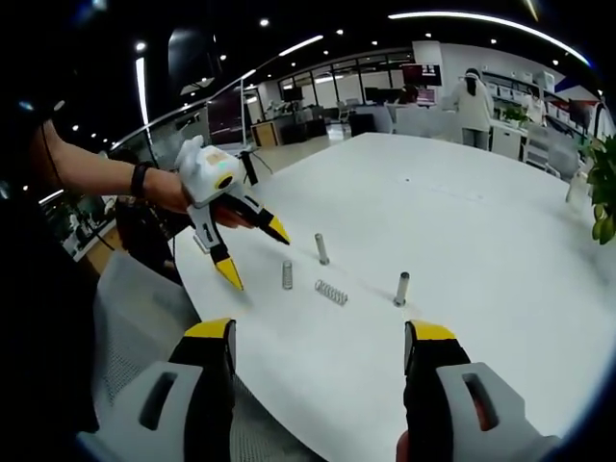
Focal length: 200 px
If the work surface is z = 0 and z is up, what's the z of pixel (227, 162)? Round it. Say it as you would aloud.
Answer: twenty centimetres
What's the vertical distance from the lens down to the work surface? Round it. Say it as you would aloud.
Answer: twenty-four centimetres
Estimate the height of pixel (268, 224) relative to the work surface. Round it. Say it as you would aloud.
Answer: nine centimetres
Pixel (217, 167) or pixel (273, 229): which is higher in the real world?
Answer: pixel (217, 167)
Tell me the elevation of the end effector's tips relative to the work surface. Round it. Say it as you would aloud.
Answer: twelve centimetres
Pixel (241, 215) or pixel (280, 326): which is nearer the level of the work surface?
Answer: pixel (280, 326)
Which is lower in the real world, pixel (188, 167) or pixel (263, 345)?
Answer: pixel (263, 345)
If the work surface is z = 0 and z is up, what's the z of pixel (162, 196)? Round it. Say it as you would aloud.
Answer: nineteen centimetres
